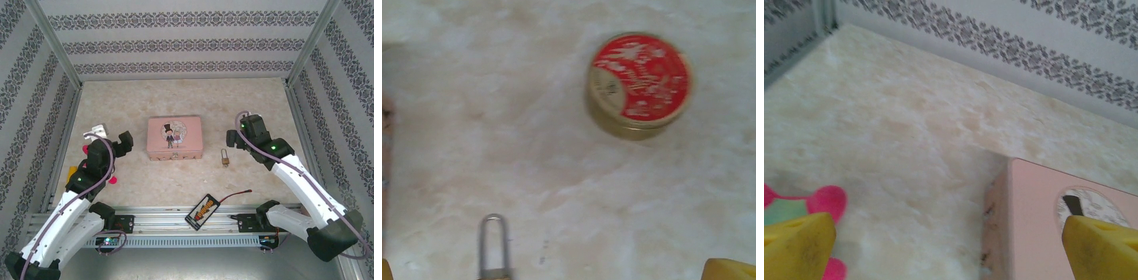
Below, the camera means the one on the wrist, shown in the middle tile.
How far are the pincers' tips from the round red-lidded tin at (639, 84)? In centimeters, please.
=> 23.1
